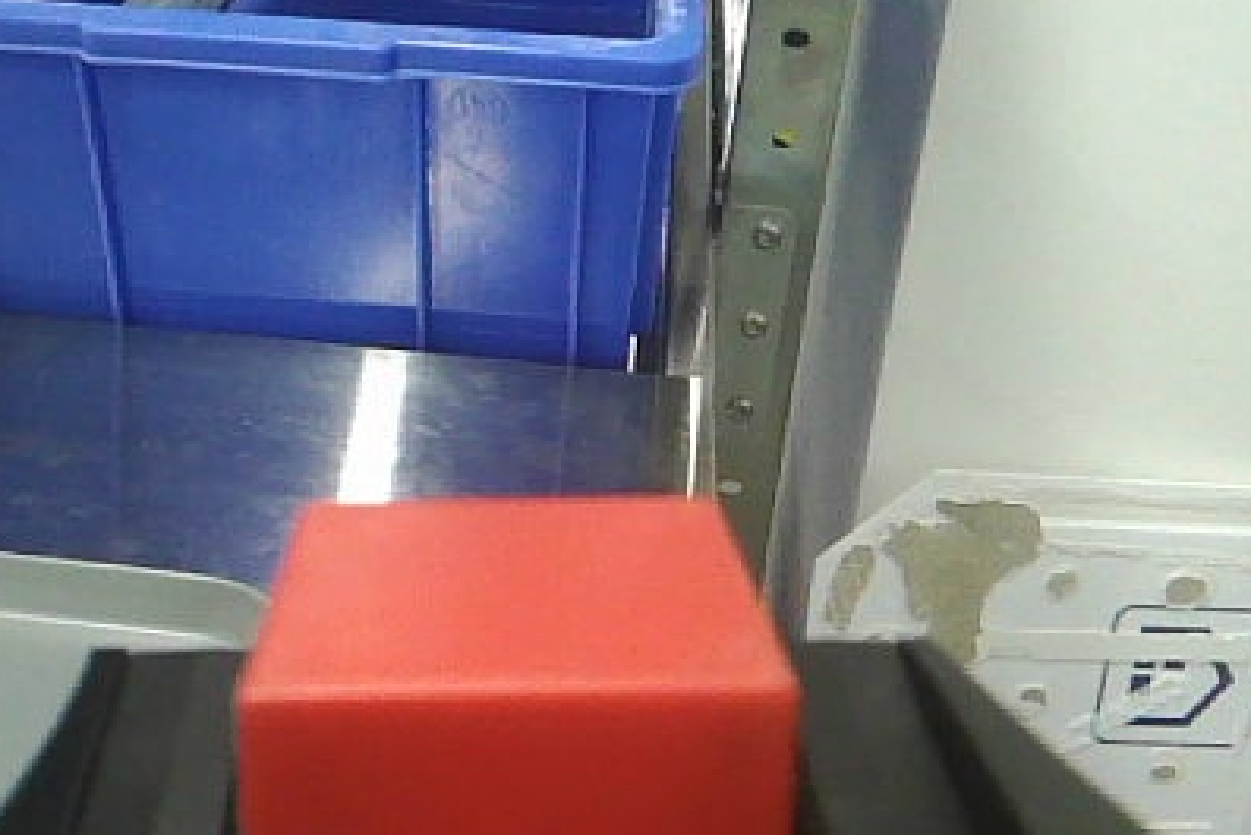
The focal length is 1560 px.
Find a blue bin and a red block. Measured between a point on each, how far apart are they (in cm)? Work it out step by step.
Blue bin: pixel (408, 146), depth: about 61.2 cm
Red block: pixel (521, 710), depth: about 8.5 cm
Offset across the image: about 10.2 cm
Depth offset = 61.2 - 8.5 = 52.7 cm
Distance = sqrt(offset across the image^2 + depth offset^2) = sqrt(10.2^2 + 52.7^2) = 53.7 cm
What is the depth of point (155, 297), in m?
0.663
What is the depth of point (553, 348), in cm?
65.6
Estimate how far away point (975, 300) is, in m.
0.851
